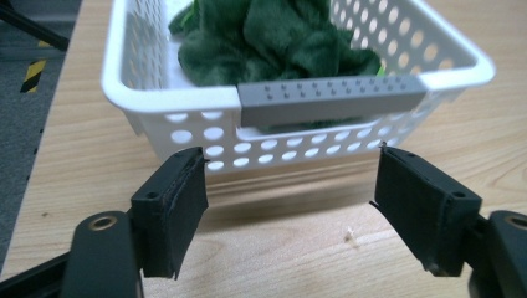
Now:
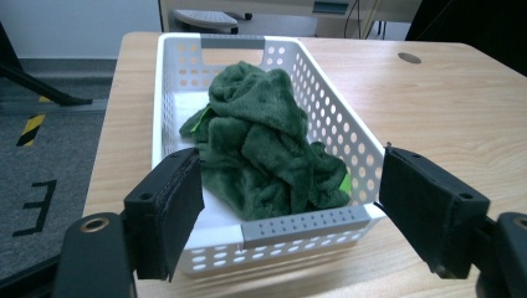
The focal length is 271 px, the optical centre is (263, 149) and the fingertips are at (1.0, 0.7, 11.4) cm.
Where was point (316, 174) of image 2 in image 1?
[342, 65]
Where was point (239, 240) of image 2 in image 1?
[235, 105]
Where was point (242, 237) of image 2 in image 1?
[240, 103]
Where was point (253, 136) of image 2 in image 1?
[258, 5]
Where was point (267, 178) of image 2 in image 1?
[278, 69]
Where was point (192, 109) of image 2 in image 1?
[185, 2]
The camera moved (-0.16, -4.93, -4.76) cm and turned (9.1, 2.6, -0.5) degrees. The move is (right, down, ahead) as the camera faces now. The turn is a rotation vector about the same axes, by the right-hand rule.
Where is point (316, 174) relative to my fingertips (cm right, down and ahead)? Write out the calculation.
Same point in image 1: (342, 65)
Lens distortion: small
Without the rotation = (342, 65) rotated by (-9.1, -2.6, 0.5) degrees = (327, 112)
Shift in y = 112 - 174 = -62 px
Pixels from centre = 112 - 149 = -37 px
Depth = (focal length * move down - pixels from centre * move ahead) / shift = (271 * (-4.93) - (-37) * (-4.76)) / (-62) = (-1336.03 - 176.12) / (-62) = -1512.15 / (-62) = 24.4 cm
Right of the camera = (x - centre x) * depth / focal length = (316 - 263) * 24.4 / 271 = 4.8 cm
Down from the camera = (y - centre y) * depth / focal length = (174 - 149) * 24.4 / 271 = 2.3 cm
Offset = (right, down, depth) - fingertips = (4.8, 2.3, 24.4) - (1.0, 0.7, 11.4) = (3.8, 1.6, 13.0) cm
Between the fingers? no
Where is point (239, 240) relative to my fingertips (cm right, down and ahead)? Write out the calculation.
Same point in image 1: (235, 105)
Lens distortion: small
Without the rotation = (235, 105) rotated by (-9.1, -2.6, 0.5) degrees = (223, 148)
Shift in y = 148 - 240 = -92 px
Pixels from centre = 148 - 149 = -1 px
Depth = (focal length * move down - pixels from centre * move ahead) / shift = (271 * (-4.93) - (-1) * (-4.76)) / (-92) = (-1336.03 - 4.76) / (-92) = -1340.79 / (-92) = 14.6 cm
Right of the camera = (x - centre x) * depth / focal length = (239 - 263) * 14.6 / 271 = -1.3 cm
Down from the camera = (y - centre y) * depth / focal length = (240 - 149) * 14.6 / 271 = 4.9 cm
Offset = (right, down, depth) - fingertips = (-1.3, 4.9, 14.6) - (1.0, 0.7, 11.4) = (-2.3, 4.2, 3.2) cm
Between the fingers? no
